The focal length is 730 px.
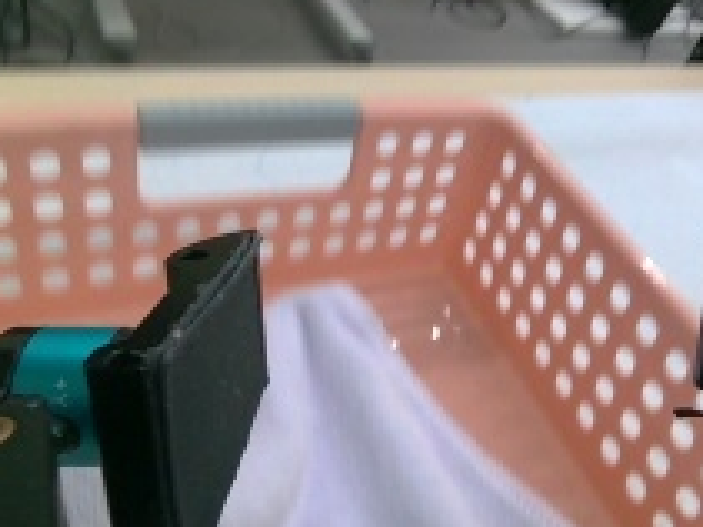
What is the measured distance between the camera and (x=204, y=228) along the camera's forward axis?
0.27 metres

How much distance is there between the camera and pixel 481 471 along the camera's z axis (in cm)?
26.0

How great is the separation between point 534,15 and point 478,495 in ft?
7.75

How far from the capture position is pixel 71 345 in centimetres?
8.1

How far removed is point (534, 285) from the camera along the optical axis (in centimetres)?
28.3

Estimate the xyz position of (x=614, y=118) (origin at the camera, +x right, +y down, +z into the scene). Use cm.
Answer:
(18.7, -10.3, 49.7)

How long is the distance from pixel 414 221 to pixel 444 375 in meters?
0.07

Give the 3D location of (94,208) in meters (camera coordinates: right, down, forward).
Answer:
(-0.086, -0.019, 0.251)

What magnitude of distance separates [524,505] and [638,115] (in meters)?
0.35

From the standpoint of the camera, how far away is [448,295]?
1.062 ft

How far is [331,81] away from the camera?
47.7cm

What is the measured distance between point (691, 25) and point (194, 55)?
6.105ft

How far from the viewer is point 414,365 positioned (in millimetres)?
293

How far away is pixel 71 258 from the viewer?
0.26 meters

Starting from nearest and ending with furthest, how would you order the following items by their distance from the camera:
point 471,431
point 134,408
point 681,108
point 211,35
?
point 134,408
point 471,431
point 681,108
point 211,35

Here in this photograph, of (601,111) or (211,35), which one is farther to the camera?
(211,35)

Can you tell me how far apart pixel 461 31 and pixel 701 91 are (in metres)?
1.66

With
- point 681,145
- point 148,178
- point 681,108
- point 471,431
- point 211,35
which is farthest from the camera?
point 211,35

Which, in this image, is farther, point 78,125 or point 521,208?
point 521,208

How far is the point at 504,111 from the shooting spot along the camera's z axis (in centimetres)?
28.7

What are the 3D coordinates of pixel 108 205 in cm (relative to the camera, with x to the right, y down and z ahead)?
(-8.2, -2.0, 25.2)

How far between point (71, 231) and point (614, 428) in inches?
7.87

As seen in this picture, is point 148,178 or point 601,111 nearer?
point 148,178
